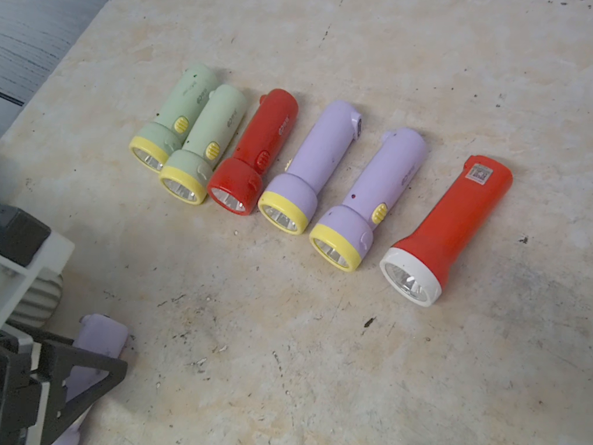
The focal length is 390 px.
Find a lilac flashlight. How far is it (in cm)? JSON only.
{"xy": [340, 234], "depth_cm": 29.3}
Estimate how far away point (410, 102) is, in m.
0.371
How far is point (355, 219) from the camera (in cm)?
29.8
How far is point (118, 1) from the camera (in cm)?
59.2
